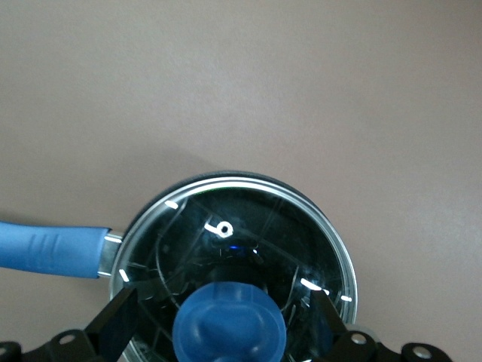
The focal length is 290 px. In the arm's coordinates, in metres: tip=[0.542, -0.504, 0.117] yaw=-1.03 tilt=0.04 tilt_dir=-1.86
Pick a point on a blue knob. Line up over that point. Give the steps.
Blue knob: at (230, 328)
Going straight down, the gripper lands at: (225, 294)
Offset right in the image ~ 0.003 m
Offset up in the image ~ -0.007 m
Image right, in the arm's axes = (cos(yaw), sin(yaw)) = (cos(-1.03), sin(-1.03)) = (0.515, -0.857)
Image up, in the arm's axes = (-sin(yaw), cos(yaw)) = (0.857, 0.515)
Move = offset right * image right + offset up * image up = 0.003 * (0.515, -0.857) + (-0.007) * (0.857, 0.515) = (-0.004, -0.006) m
Target = tip + move = (0.542, -0.504) + (-0.004, -0.006) = (0.538, -0.510) m
Length of the move = sqrt((-0.004)**2 + (-0.006)**2) = 0.007 m
Lined up to begin with (within 0.02 m)? 0.007 < 0.02, so yes
